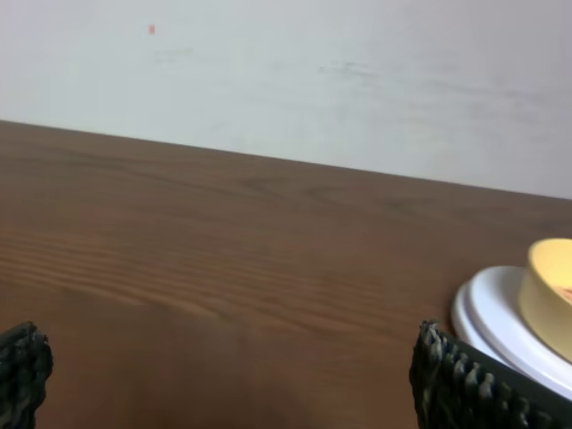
Does the small round pale yellow bowl near (569, 262) lie closer than 25 cm to the tips of the claw? True or false?
=> False.
Looking at this photo, what's the depth of the scale near (491, 328) (cm)? Roughly is fine.
=> 29 cm.
Tell me the sideways distance I'd have to cover to line up with the scale near (491, 328). [cm] Roughly is fine.
=> Right: 20 cm.
